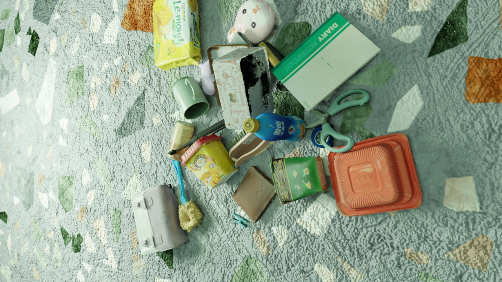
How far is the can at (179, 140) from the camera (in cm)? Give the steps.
Edges: (186, 122), (176, 160)
Real size parallel to the image plane ≈ 12.2 cm
Size in the image = √((186 - 176)² + (160 - 122)²) = 39 px
Focal length ≈ 360 px
Distance = focal length · real size / size in the image = 360 · 12.2 / 39 = 112.6 cm
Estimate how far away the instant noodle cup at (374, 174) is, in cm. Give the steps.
Edges: (332, 186), (415, 167)
Real size parallel to the image plane ≈ 18.4 cm
Size in the image = √((415 - 332)² + (186 - 167)²) = 85 px
Distance = focal length · real size / size in the image = 360 · 18.4 / 85 = 77.9 cm
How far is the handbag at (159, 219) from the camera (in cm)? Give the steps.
Edges: (147, 189), (165, 250)
Real size parallel to the image plane ≈ 20.3 cm
Size in the image = √((165 - 147)² + (250 - 189)²) = 64 px
Distance = focal length · real size / size in the image = 360 · 20.3 / 64 = 114.2 cm
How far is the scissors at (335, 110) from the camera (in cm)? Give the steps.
Edges: (355, 89), (334, 152)
Real size parallel to the image plane ≈ 15.2 cm
Size in the image = √((355 - 334)² + (152 - 89)²) = 66 px
Distance = focal length · real size / size in the image = 360 · 15.2 / 66 = 82.9 cm
